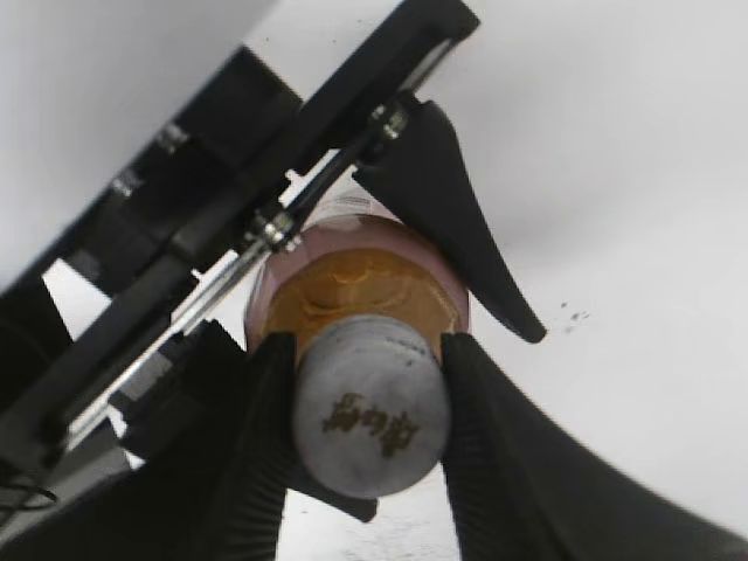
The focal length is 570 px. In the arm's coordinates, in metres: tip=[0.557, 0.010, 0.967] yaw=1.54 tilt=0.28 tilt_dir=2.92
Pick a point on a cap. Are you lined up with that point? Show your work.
Cap: at (371, 409)
Going straight down, the gripper lands at: (371, 379)
Offset right in the image ≈ -0.002 m
Offset up in the image ≈ 0.005 m (measured parallel to the ground, though from here the point appears below the landing spot)
Image right, in the arm's axes = (cos(yaw), sin(yaw)) = (cos(1.54), sin(1.54)) = (0.031, 1.000)
Image up, in the arm's axes = (-sin(yaw), cos(yaw)) = (-1.000, 0.031)
Move = offset right · image right + offset up · image up = -0.002 · (0.031, 1.000) + 0.005 · (-1.000, 0.031) = (-0.005, -0.002) m
Goal = tip + move = (0.557, 0.010) + (-0.005, -0.002) = (0.552, 0.008) m
Distance to move = √((-0.005)² + (-0.002)²) = 0.005 m
Lined up (within 0.02 m)? 0.005 < 0.02, so yes
